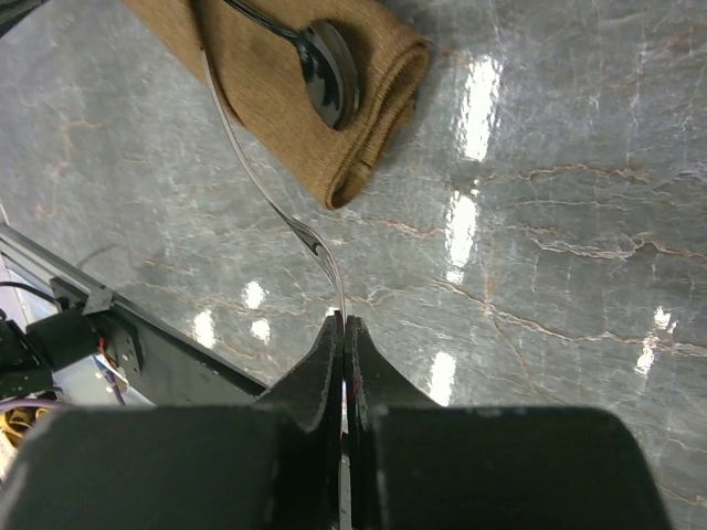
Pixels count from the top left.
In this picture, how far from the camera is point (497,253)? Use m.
0.192 m

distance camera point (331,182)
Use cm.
19.7 cm

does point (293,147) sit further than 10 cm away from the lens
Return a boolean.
true

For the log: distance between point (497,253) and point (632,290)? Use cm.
5.3 cm

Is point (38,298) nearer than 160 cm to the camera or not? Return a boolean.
true

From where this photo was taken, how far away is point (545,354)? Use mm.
196 mm

